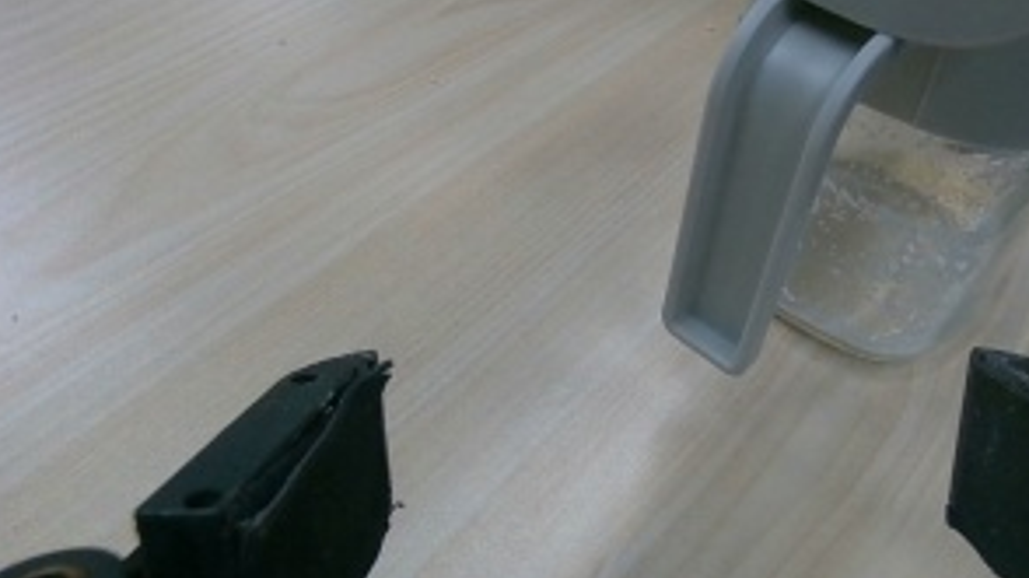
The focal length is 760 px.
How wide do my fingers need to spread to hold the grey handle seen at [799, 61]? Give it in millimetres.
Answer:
21 mm.
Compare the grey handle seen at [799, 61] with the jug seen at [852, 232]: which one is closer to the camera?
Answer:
The grey handle.
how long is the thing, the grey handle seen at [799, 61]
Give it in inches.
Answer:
2.7 in.
